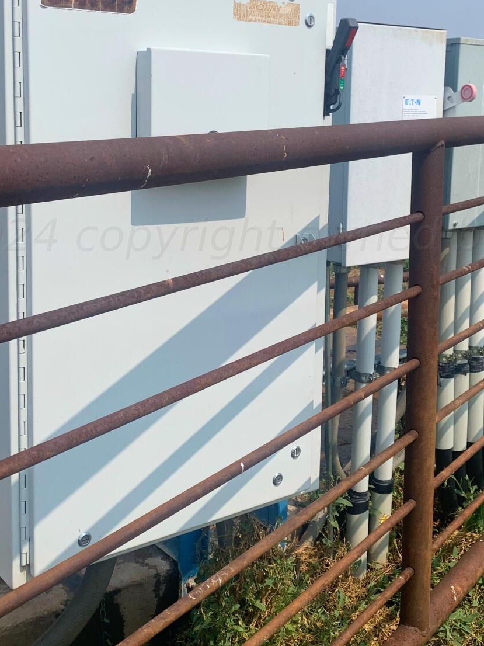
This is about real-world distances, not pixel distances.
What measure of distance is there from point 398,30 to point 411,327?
120cm

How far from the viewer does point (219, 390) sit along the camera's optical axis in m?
2.12

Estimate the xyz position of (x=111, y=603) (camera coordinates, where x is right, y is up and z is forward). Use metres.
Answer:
(-0.40, -0.85, 2.74)

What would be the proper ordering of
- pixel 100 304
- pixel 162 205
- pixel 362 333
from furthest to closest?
pixel 362 333 > pixel 162 205 > pixel 100 304

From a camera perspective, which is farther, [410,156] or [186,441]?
[410,156]

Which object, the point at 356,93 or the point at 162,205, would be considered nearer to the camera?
the point at 162,205

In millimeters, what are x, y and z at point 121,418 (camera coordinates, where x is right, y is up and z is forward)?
(-158, -124, 1162)

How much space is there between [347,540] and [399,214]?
1.13m

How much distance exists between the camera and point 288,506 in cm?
320

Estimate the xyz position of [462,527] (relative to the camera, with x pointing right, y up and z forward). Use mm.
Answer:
(824, -759, 3303)

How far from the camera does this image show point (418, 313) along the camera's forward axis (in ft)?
5.75

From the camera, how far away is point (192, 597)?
4.58 feet

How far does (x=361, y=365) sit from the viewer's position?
9.39ft

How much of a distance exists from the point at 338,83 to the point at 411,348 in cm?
85

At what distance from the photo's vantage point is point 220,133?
1.17 meters

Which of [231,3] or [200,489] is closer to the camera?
[200,489]

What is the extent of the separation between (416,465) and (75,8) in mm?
1191

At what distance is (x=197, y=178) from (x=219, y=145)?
0.06m

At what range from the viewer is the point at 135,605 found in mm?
2794

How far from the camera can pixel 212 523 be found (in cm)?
222

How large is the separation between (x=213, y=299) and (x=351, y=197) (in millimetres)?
716

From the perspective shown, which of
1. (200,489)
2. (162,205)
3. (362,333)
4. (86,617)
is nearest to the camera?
(200,489)

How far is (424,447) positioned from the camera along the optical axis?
1844 millimetres
